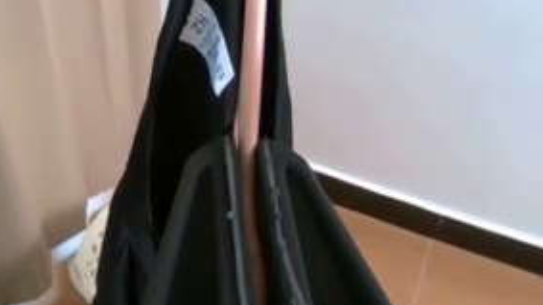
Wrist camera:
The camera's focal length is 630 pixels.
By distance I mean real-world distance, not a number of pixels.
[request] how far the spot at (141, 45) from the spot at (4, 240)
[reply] 1.9 feet.
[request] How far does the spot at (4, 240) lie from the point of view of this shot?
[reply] 4.1 feet.
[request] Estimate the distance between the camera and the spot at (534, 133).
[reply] 4.6 feet.
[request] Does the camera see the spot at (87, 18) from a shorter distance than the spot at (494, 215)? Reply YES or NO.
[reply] YES.
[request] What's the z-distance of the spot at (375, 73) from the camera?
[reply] 4.8 feet.
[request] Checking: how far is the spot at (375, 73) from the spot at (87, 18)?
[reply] 2.1 feet.
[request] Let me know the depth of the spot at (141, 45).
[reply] 5.0 feet.
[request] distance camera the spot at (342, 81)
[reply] 4.9 feet.
